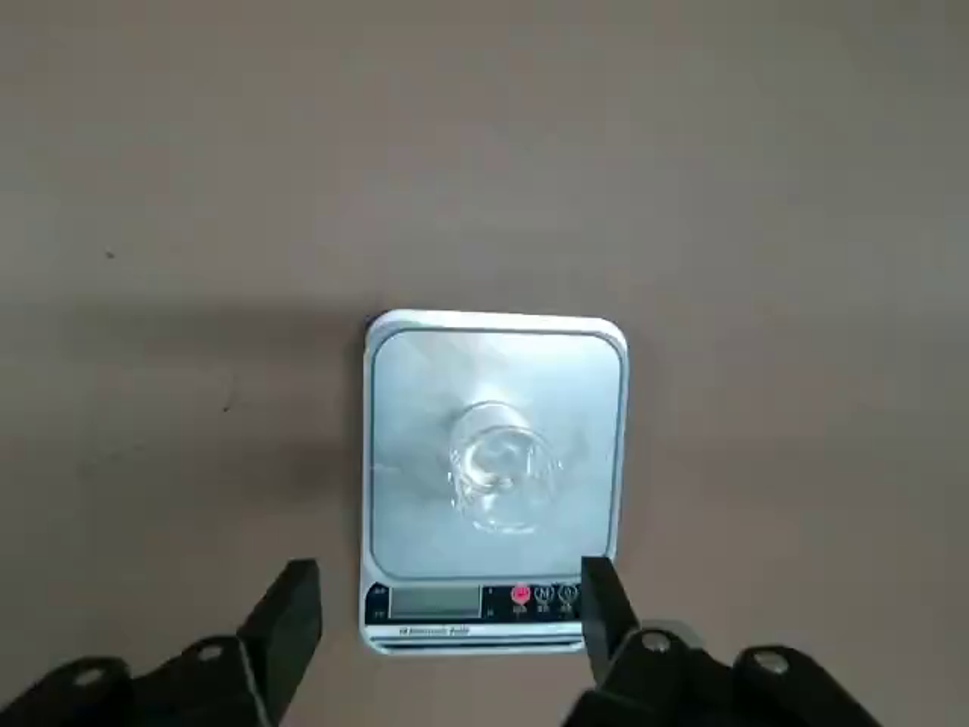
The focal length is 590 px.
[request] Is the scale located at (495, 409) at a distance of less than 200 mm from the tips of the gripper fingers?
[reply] yes
